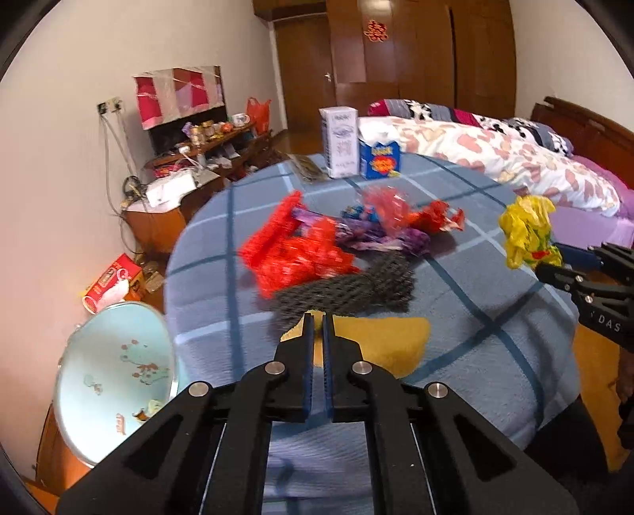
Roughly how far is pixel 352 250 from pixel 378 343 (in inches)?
6.41

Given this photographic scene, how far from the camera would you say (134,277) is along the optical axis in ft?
3.091

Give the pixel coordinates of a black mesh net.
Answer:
(349, 289)

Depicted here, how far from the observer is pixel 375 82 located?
257.2cm

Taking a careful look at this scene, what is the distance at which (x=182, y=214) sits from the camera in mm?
1063

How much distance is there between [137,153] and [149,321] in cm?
143.7

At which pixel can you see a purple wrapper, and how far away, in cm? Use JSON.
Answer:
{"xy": [400, 239], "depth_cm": 23.6}

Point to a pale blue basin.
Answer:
[115, 380]

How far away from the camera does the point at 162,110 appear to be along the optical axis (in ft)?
3.432

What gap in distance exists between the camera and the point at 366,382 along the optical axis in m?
0.070

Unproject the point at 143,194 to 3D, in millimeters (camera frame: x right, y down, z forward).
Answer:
(-931, -356, 1035)

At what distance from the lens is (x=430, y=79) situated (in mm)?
2335

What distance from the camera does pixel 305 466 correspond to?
112mm

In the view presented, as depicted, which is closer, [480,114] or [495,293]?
[495,293]

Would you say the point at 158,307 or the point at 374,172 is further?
the point at 158,307

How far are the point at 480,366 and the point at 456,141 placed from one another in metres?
0.894

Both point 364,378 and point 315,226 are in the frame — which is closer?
point 364,378

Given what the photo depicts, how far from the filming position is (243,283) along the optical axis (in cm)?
24.6

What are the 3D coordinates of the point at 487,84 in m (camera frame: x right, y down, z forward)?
(2.323, -2.406, 2.037)

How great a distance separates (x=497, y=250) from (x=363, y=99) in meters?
3.381
